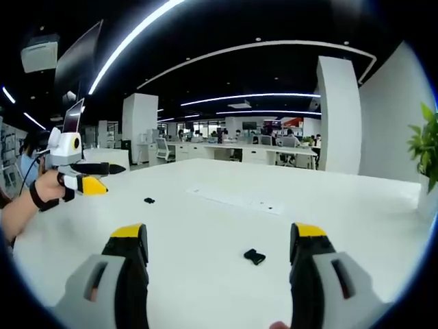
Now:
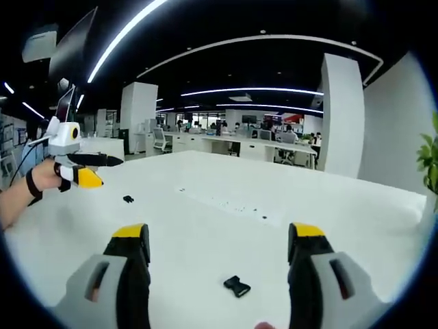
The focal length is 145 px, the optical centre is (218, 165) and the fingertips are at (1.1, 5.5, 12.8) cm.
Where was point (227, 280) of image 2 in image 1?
[245, 253]
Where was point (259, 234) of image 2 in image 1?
[266, 221]
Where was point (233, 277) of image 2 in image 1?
[250, 250]
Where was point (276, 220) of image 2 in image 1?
[280, 208]
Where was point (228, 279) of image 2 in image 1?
[247, 252]
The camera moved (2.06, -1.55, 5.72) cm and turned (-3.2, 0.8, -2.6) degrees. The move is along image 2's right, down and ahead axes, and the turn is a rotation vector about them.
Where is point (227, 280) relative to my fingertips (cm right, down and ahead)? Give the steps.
Same point in image 1: (245, 253)
Lens distortion: too large to triangulate
Depth ≈ 13.3 cm
Right of the camera ≈ 1.1 cm
Down from the camera ≈ 13.8 cm
From the fingertips = (right, down, depth) − fingertips = (1.1, 13.8, 13.3) − (1.1, 5.5, 12.8) = (0.0, 8.3, 0.5) cm
Between the fingers? no
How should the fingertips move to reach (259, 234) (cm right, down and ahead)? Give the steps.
Same point in image 1: (266, 221)
Lens distortion: too large to triangulate
Depth ≈ 23.0 cm
Right of the camera ≈ 7.4 cm
Down from the camera ≈ 12.4 cm
From the fingertips = (right, down, depth) − fingertips = (7.4, 12.4, 23.0) − (1.1, 5.5, 12.8) = (6.3, 6.9, 10.2) cm
Between the fingers? no
